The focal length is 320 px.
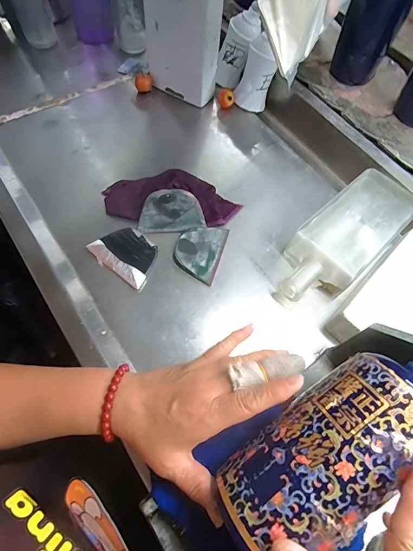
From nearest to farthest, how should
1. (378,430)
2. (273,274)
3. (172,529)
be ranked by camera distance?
(378,430) → (172,529) → (273,274)

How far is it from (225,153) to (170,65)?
16.7 centimetres

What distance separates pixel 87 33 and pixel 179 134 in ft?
0.935

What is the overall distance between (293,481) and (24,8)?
2.438ft

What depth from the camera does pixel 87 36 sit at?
23.78 inches

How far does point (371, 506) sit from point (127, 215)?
15.20 inches

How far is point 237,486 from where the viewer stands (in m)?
0.224

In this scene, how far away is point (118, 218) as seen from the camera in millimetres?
437

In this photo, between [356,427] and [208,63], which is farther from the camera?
[208,63]

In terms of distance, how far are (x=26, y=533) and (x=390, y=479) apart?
23.3 centimetres

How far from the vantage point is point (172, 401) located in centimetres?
26.0

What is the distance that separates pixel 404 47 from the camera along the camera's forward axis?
61.9 cm

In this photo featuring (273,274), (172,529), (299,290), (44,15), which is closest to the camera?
(172,529)

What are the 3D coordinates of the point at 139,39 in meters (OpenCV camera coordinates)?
(-0.123, -0.431, 0.595)

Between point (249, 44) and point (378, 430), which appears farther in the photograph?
point (249, 44)

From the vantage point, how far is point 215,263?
409 mm

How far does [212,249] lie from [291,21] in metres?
0.252

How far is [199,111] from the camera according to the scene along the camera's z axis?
549 mm

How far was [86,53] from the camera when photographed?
0.573m

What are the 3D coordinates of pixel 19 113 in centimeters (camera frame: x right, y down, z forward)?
(-29.2, -25.4, 50.8)

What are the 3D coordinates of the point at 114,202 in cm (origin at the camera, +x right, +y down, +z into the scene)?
(-12.4, -9.8, 43.7)

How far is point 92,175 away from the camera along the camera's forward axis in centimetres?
46.8

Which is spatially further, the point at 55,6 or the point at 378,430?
the point at 55,6
